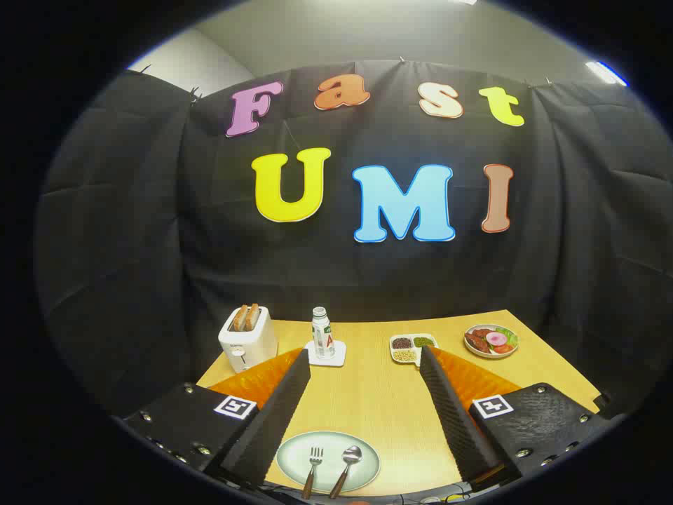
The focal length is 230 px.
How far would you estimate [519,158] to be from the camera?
0.630 m

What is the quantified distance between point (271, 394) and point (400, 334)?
2.371 feet

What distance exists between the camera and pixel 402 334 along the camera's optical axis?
0.714 meters

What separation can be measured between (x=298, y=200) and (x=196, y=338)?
0.917m

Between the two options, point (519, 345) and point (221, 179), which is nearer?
point (519, 345)

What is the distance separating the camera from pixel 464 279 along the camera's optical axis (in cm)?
76.9

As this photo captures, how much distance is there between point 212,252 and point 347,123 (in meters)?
0.760

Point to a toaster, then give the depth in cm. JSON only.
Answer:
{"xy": [247, 338], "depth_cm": 47.2}

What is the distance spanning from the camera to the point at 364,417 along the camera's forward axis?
38.1 centimetres

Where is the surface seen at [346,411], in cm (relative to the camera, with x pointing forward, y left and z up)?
(40.4, -0.5, -42.8)

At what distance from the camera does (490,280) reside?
2.498 ft

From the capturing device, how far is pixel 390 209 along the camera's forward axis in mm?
733

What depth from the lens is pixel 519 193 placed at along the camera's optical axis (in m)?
0.668

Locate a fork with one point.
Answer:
[314,461]

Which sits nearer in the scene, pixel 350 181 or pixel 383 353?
pixel 383 353

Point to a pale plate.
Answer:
[364, 473]

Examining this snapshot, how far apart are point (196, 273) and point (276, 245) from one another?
424mm

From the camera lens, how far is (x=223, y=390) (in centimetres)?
8.1

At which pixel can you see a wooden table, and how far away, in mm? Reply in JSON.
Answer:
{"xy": [371, 400], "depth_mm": 441}

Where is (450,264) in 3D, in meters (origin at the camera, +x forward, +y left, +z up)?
(0.760, -0.419, -0.049)
